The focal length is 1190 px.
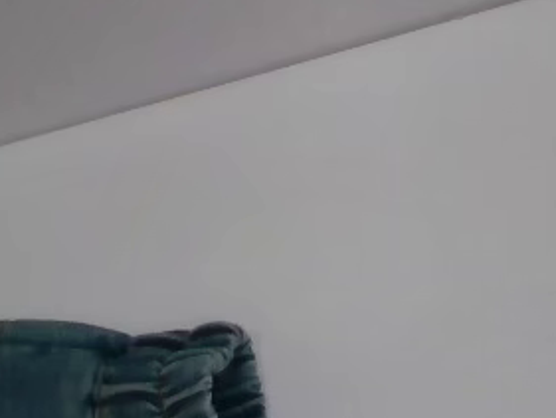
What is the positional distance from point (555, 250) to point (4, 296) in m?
0.205

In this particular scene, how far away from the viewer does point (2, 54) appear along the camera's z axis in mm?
466

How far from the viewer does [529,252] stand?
415mm

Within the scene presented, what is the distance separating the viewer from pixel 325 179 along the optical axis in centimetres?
45.9

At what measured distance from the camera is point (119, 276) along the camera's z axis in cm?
45.0

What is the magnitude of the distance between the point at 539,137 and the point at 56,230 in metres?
0.189

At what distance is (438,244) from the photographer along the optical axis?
0.426 meters

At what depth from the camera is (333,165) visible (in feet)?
1.518

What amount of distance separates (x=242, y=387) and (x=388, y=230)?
0.081m

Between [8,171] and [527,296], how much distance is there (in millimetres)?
224

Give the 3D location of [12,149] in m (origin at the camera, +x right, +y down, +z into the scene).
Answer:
(-0.113, -0.025, 0.509)

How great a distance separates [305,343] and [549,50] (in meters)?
0.158

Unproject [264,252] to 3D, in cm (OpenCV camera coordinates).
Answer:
(-0.5, 1.6, 44.1)

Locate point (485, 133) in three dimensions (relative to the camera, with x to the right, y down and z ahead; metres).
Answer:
(0.078, -0.028, 0.455)

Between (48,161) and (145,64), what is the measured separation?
5.9 centimetres

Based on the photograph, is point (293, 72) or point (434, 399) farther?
point (293, 72)

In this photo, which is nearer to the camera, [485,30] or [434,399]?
[434,399]

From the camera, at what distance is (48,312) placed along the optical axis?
446 mm

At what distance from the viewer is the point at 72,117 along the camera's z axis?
0.505 meters

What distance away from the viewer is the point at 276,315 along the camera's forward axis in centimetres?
42.1

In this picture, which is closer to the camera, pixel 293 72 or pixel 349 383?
pixel 349 383
